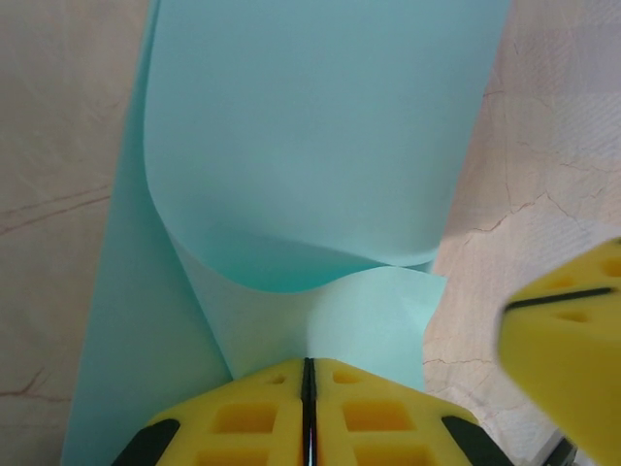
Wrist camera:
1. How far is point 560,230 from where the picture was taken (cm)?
I'd estimate 20.2 cm.
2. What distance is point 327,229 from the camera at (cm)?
8.8 cm or so.
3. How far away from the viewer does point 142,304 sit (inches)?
Around 2.5 in.
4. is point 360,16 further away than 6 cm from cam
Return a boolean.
true
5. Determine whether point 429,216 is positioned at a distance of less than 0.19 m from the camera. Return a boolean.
true
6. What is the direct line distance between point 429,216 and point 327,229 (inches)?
Just about 1.6 in.
